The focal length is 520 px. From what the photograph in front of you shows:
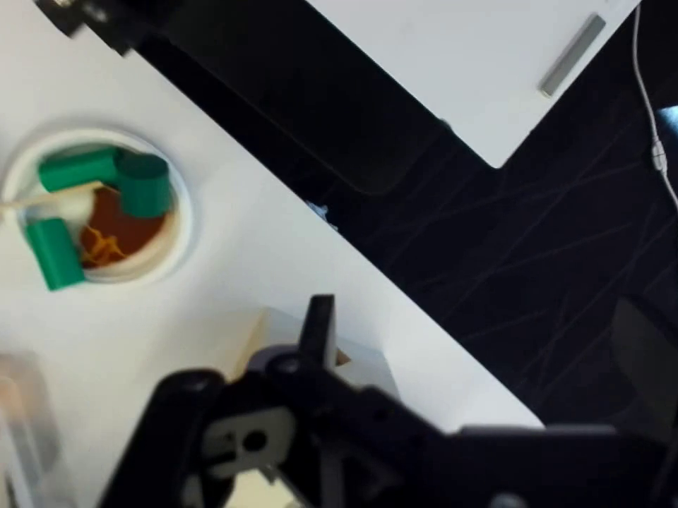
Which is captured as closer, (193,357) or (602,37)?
(602,37)

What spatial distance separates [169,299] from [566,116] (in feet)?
3.694

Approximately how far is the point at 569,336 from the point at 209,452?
156.3 centimetres

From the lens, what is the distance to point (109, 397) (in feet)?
1.750

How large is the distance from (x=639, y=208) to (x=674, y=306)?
357mm

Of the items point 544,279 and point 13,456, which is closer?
point 13,456

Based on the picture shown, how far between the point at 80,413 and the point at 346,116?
0.408 metres

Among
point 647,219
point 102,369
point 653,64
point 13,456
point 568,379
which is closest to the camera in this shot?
point 13,456

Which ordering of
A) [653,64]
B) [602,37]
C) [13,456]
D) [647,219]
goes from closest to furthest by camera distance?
[602,37] → [13,456] → [653,64] → [647,219]

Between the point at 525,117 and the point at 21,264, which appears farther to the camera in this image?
the point at 21,264

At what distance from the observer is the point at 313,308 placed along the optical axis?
0.146 metres

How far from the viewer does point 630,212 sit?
137.4 centimetres

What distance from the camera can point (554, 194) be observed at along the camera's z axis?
4.368 ft

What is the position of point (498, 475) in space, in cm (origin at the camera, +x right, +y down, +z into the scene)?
(2.3, 3.2, 7.4)

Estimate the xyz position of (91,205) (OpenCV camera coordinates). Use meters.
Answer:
(-0.217, -0.043, 0.474)

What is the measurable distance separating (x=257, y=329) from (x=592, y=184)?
114.6 centimetres

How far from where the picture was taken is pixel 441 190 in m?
1.294

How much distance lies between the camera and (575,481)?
0.268 ft

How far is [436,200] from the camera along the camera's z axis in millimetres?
1300

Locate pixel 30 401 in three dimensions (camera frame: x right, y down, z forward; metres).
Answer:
(-0.289, 0.138, 0.509)

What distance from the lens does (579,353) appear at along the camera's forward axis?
1.503m

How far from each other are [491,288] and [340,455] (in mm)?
1369

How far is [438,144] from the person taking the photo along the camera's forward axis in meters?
1.256
